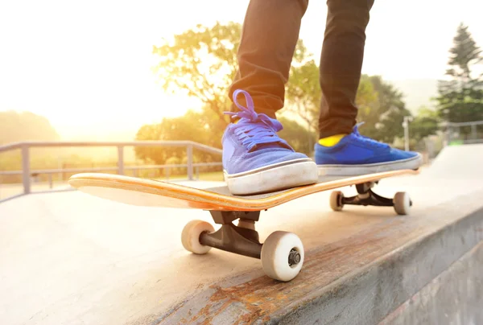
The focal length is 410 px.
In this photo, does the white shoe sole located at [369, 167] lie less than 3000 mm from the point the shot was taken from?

Yes

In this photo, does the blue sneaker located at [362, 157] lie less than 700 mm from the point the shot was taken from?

No

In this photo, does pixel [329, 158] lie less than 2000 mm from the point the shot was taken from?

Yes

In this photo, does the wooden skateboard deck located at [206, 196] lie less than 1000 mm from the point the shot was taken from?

Yes

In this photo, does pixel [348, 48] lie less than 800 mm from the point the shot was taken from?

No

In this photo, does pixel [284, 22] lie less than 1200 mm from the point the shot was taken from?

Yes

